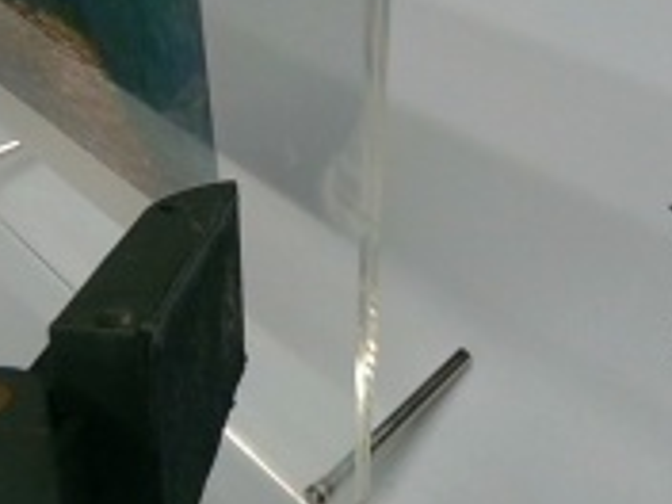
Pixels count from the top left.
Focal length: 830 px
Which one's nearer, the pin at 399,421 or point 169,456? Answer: point 169,456
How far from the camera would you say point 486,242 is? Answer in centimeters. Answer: 30.8
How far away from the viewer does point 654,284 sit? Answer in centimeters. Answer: 28.4
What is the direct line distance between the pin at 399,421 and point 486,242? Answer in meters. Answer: 0.080
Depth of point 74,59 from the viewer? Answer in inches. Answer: 9.2
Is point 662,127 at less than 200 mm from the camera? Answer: No.
